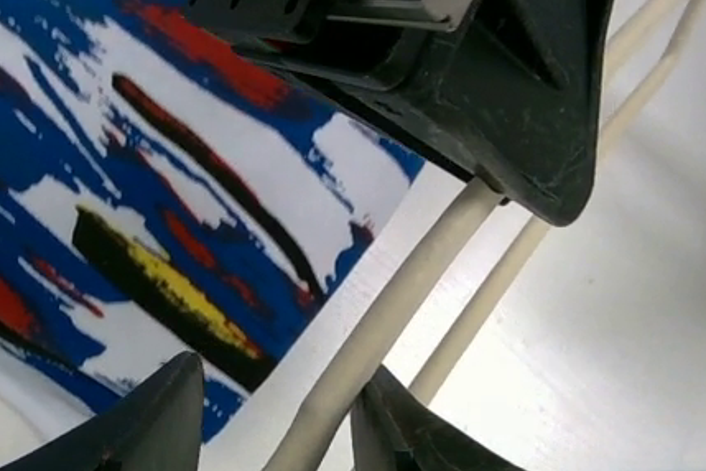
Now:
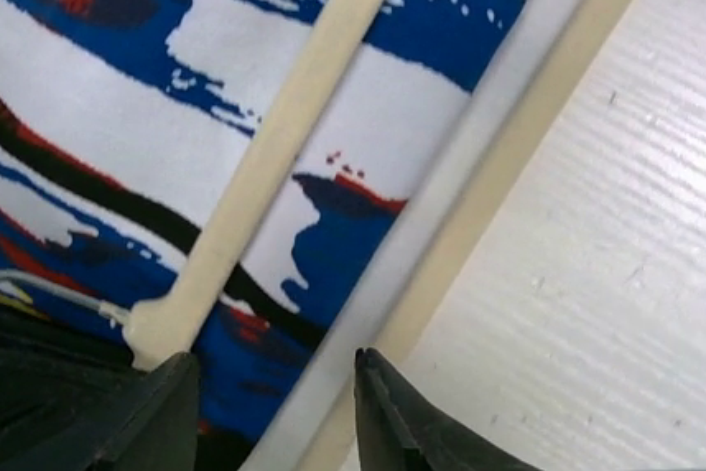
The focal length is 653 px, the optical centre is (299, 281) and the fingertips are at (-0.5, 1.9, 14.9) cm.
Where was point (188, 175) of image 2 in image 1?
[299, 206]
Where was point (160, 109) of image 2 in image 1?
[297, 166]
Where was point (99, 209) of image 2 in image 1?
[242, 212]
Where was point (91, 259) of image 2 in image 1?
[225, 239]
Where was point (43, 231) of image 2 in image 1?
[204, 216]
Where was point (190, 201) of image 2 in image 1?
[294, 219]
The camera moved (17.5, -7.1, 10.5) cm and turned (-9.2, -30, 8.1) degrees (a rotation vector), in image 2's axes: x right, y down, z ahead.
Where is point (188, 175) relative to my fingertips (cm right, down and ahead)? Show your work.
Same point in image 1: (299, 206)
Lens distortion: small
With the camera's turn undone = (299, 206) rotated by (9.2, 30, -8.1) degrees = (660, 48)
Parallax in x = 660 − 188 = 472 px
Pixels from centre = 660 − 299 = 361 px
Depth = (focal length × move right − pixels from centre × move ahead) ÷ parallax = (653 × 17.5 − 361 × 10.5) ÷ 472 = (11427.5 − 3790.5) ÷ 472 = 7637 ÷ 472 = 16.2 cm
Right of the camera = (x − centre x) × depth ÷ focal length = (188 − 299) × 16.2 ÷ 653 = -2.8 cm
Down from the camera = (y − centre y) × depth ÷ focal length = (175 − 281) × 16.2 ÷ 653 = -2.6 cm
Offset = (right, down, depth) − fingertips = (-2.8, -2.6, 16.2) − (-0.5, 1.9, 14.9) = (-2.3, -4.5, 1.3) cm
Would the fingertips close on that exact spot? no
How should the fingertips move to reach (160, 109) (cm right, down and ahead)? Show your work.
Same point in image 1: (297, 166)
Lens distortion: small
With the camera's turn undone = (297, 166) rotated by (9.2, 30, -8.1) degrees = (652, -1)
Parallax in x = 652 − 160 = 492 px
Pixels from centre = 652 − 299 = 353 px
Depth = (focal length × move right − pixels from centre × move ahead) ÷ parallax = (653 × 17.5 − 353 × 10.5) ÷ 492 = (11427.5 − 3706.5) ÷ 492 = 7721 ÷ 492 = 15.7 cm
Right of the camera = (x − centre x) × depth ÷ focal length = (160 − 299) × 15.7 ÷ 653 = -3.3 cm
Down from the camera = (y − centre y) × depth ÷ focal length = (109 − 281) × 15.7 ÷ 653 = -4.1 cm
Offset = (right, down, depth) − fingertips = (-3.3, -4.1, 15.7) − (-0.5, 1.9, 14.9) = (-2.8, -6.0, 0.8) cm
Would the fingertips close on that exact spot? no
